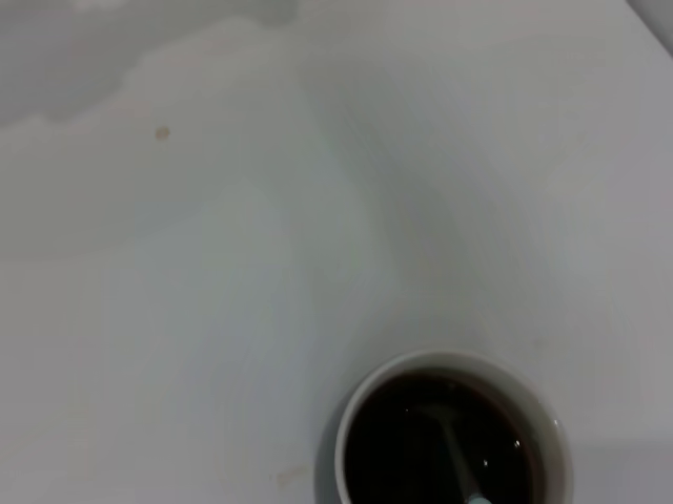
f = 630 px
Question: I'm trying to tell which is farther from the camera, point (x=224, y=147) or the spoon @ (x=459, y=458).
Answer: point (x=224, y=147)

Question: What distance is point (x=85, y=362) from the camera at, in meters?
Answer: 0.302 m

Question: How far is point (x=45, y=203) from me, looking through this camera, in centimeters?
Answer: 33.8 cm

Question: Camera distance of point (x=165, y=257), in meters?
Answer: 0.327 m

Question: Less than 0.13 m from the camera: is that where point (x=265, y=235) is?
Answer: nope

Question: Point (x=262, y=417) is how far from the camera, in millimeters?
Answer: 295 mm

